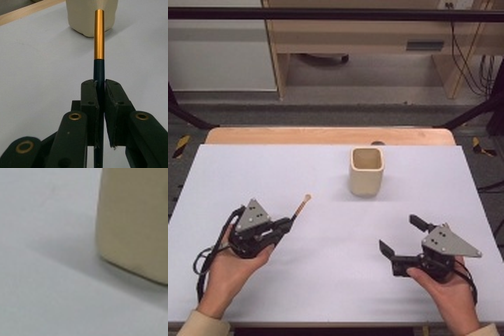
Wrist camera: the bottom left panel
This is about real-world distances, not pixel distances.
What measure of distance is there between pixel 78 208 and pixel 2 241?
0.098 metres

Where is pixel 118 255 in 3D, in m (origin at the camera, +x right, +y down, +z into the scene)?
(0.025, 0.002, 0.295)

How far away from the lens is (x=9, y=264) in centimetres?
29.8

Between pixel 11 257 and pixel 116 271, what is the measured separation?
0.281ft

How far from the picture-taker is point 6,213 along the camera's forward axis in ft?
1.206

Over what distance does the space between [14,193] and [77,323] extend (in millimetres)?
207

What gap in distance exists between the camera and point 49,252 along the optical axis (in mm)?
318

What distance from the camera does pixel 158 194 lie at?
0.252 metres

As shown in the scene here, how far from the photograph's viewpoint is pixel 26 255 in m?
0.310

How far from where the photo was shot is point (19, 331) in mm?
239

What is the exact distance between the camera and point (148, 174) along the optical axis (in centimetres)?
24.9

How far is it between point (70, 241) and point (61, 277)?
0.054 meters

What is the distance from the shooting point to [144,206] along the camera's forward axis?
0.262 m

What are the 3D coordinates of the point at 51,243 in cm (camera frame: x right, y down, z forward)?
(-3.0, -0.8, 33.0)

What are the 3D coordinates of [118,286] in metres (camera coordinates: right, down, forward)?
(0.024, 0.025, 0.288)

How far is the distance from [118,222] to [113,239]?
0.016 m

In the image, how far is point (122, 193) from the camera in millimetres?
266

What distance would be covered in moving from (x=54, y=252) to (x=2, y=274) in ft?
0.172
